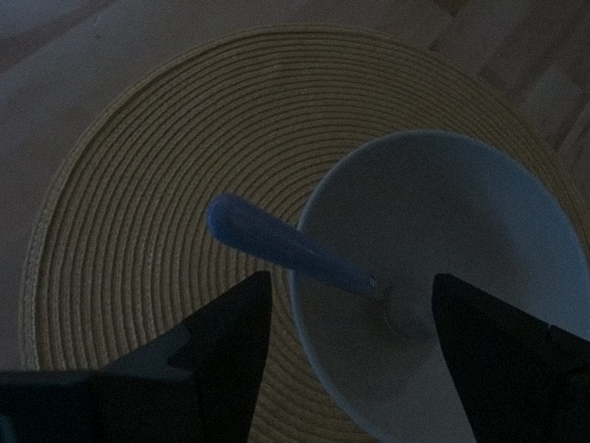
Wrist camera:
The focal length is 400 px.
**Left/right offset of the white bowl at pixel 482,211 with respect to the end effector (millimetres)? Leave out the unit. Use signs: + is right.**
92

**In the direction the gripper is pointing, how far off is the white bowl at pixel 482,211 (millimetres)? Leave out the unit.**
148

